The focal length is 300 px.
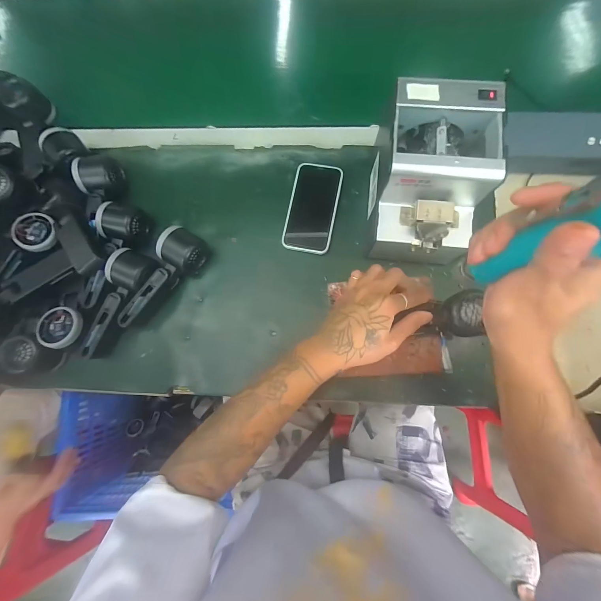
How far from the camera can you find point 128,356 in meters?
0.445

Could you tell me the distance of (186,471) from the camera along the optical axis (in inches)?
12.27

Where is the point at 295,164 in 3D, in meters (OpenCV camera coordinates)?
(-0.009, -0.222, 0.482)

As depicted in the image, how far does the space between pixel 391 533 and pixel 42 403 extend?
858 millimetres

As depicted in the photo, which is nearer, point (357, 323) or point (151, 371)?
point (357, 323)

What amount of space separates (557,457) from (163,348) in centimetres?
48.3

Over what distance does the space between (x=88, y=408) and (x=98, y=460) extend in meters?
0.178

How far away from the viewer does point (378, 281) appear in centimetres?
36.1

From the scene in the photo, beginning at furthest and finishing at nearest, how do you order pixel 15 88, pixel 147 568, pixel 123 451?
pixel 123 451 > pixel 15 88 > pixel 147 568

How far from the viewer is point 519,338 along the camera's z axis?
238 mm

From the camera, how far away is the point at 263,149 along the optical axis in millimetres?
488

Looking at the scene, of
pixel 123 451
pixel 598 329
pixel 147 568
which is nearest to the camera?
pixel 147 568

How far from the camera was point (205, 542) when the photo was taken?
27.5 centimetres

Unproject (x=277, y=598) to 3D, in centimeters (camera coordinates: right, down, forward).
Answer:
(-1.9, 25.3, 25.1)

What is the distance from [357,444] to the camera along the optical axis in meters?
0.573

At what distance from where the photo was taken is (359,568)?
28.9 centimetres

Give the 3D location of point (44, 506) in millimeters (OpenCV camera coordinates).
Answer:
(-676, 544, 780)

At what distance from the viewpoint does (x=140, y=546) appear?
0.259 meters

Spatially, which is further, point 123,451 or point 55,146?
point 123,451

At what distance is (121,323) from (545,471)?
52.2 cm

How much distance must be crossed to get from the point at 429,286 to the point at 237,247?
0.293m

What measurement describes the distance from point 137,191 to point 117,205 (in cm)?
4.3
